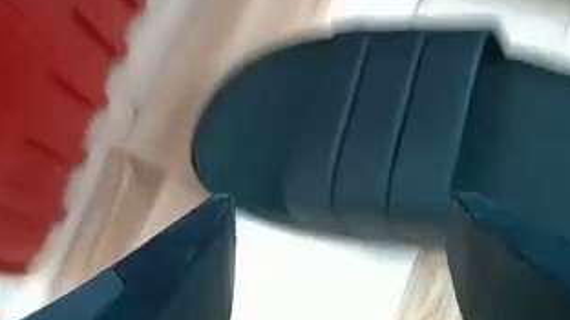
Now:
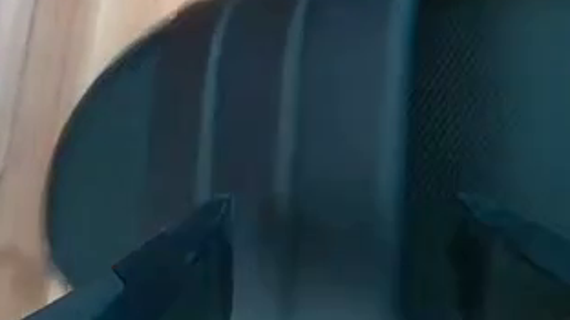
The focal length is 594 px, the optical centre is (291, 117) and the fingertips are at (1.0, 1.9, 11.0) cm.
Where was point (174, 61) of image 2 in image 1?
[310, 65]
